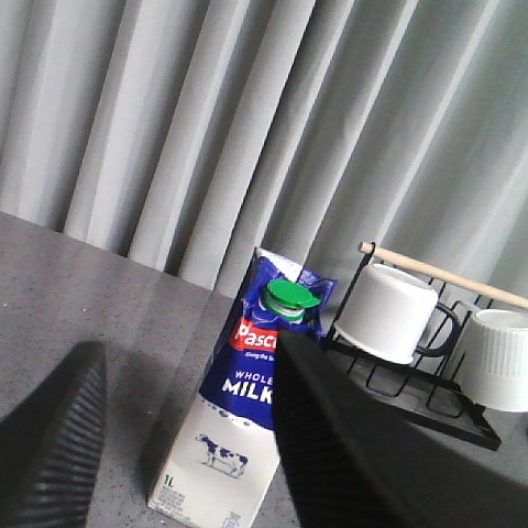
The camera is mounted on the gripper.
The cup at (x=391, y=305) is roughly 0.128m across.
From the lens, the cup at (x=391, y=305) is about 0.599m away.
